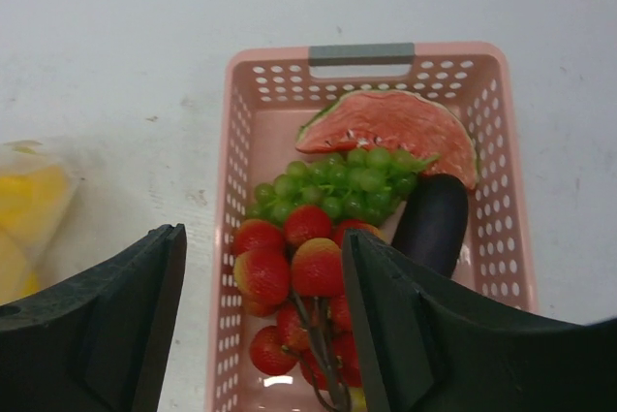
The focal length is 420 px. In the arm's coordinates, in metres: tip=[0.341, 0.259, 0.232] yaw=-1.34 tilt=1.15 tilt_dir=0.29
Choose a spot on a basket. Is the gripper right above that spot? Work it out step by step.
Basket: at (283, 84)
Where the gripper would land: (291, 263)
Offset right in the image ≈ -0.008 m
Offset up in the image ≈ 0.154 m
Image right, in the arm's axes = (cos(yaw), sin(yaw)) = (cos(-1.34), sin(-1.34)) = (0.229, -0.973)
Image up, in the arm's axes = (-sin(yaw), cos(yaw)) = (0.973, 0.229)
Move = offset right · image right + offset up · image up = -0.008 · (0.229, -0.973) + 0.154 · (0.973, 0.229) = (0.148, 0.043) m
New position = tip + move = (0.341, 0.259) + (0.148, 0.043) = (0.489, 0.302) m
Distance to move = √(0.148² + 0.043²) = 0.154 m
Lined up (within 0.02 m)? 0.154 ≥ 0.02, so no
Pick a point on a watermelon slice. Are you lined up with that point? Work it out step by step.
Watermelon slice: at (391, 119)
Where the gripper would land: (291, 263)
Offset right in the image ≈ 0.081 m
Offset up in the image ≈ 0.120 m
Image right, in the arm's axes = (cos(yaw), sin(yaw)) = (cos(-1.34), sin(-1.34)) = (0.229, -0.973)
Image up, in the arm's axes = (-sin(yaw), cos(yaw)) = (0.973, 0.229)
Move = offset right · image right + offset up · image up = 0.081 · (0.229, -0.973) + 0.120 · (0.973, 0.229) = (0.135, -0.051) m
New position = tip + move = (0.341, 0.259) + (0.135, -0.051) = (0.476, 0.208) m
Distance to move = √(0.135² + (-0.051)²) = 0.144 m
Lined up (within 0.02 m)? 0.144 ≥ 0.02, so no
